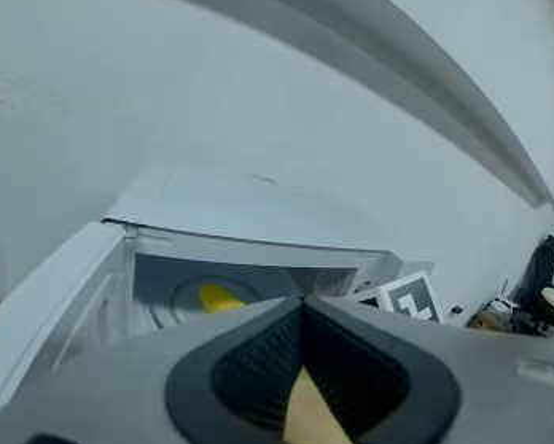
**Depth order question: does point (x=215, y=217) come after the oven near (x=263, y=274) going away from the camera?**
no

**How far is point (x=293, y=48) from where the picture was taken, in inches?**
20.8 in

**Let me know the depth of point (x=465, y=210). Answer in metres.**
1.057 m

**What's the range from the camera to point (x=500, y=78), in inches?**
23.8 in

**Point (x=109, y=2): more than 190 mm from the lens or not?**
yes

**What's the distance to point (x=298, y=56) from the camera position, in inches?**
21.3 in

